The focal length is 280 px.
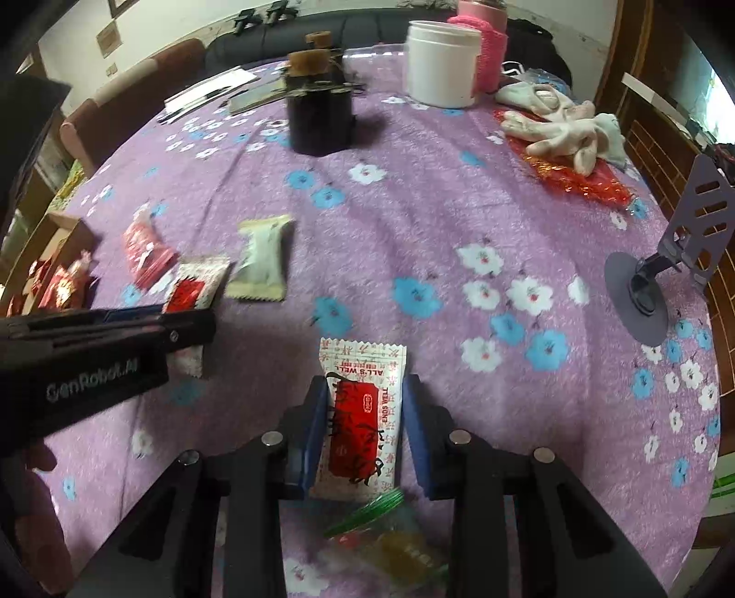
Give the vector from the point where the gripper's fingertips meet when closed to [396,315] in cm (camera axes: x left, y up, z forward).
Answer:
(-1.4, 3.4, 1.4)

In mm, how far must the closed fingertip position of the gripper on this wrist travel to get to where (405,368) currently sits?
20

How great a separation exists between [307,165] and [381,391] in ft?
0.59

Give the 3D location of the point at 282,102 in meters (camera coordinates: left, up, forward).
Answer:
(0.111, 0.275, 0.291)

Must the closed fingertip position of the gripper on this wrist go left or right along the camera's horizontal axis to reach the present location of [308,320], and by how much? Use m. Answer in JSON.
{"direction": "left", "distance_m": 0.030}

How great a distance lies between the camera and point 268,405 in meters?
0.12

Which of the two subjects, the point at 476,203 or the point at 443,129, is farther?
the point at 443,129

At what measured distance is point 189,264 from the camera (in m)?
0.16

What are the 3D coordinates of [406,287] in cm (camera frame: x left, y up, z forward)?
(-2.2, 1.2, 15.0)

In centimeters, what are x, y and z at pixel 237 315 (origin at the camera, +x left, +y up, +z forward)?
(7.3, -0.4, 14.8)

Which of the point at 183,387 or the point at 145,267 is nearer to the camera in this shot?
the point at 183,387

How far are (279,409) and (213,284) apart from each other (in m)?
0.08

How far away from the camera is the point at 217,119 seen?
29.3 centimetres

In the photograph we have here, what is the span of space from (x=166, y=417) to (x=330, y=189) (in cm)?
18.3

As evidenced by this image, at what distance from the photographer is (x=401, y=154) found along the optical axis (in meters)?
0.20

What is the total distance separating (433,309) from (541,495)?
106mm

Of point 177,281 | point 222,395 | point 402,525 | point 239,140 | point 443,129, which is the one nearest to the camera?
point 402,525

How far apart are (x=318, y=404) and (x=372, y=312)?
0.207 feet

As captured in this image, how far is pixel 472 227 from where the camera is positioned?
0.550ft

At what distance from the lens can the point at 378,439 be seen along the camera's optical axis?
0.11 m

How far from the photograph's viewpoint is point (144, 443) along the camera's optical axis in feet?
0.37

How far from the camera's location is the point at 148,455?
11.0cm

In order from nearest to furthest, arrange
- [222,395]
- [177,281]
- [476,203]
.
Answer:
1. [222,395]
2. [177,281]
3. [476,203]

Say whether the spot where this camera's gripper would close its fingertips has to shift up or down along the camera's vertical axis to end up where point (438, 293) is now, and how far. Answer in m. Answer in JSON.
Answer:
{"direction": "up", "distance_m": 0.045}

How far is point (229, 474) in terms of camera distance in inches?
2.39

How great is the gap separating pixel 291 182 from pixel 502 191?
15.1cm

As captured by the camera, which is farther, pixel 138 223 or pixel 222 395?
pixel 138 223
